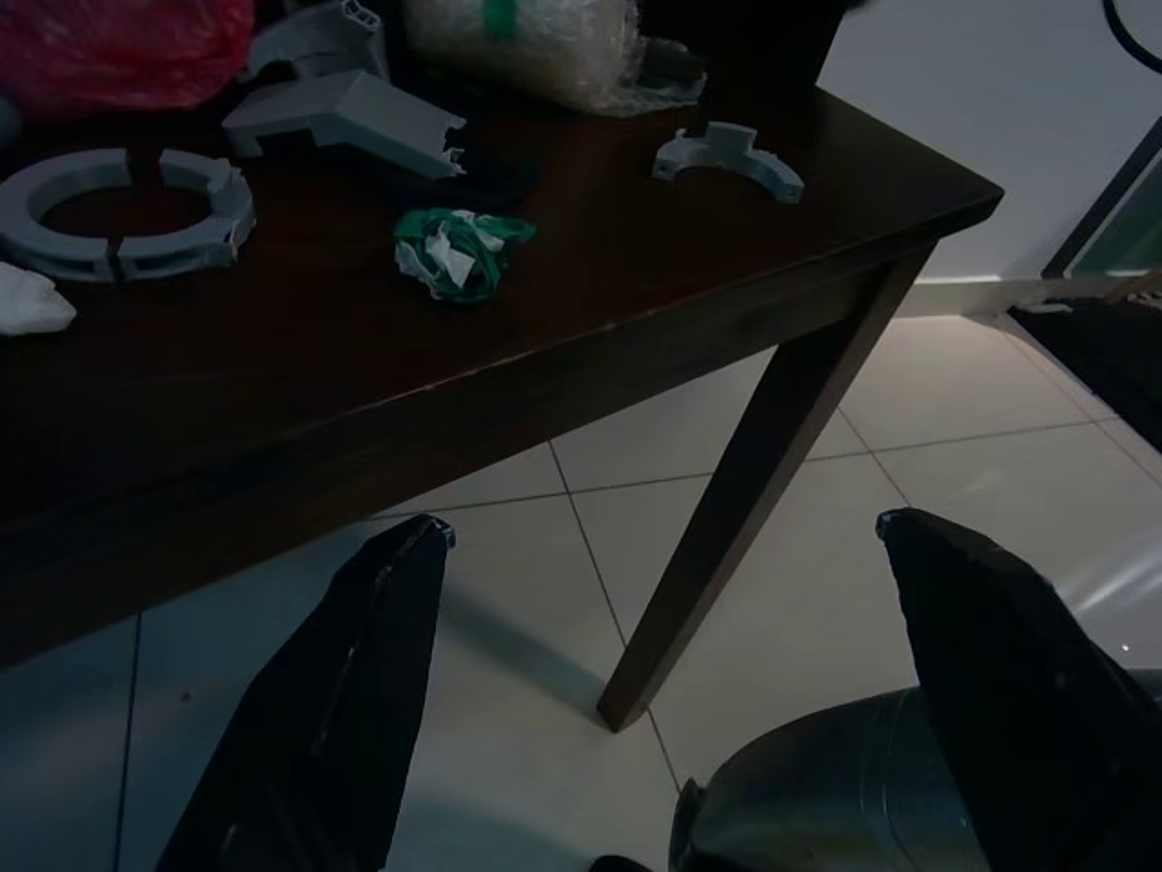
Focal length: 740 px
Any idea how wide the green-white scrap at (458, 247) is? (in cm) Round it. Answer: 4 cm
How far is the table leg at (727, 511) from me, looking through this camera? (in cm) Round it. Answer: 59 cm
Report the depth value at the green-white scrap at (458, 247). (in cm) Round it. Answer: 24 cm
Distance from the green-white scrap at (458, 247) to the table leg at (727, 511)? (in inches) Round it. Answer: 16 in
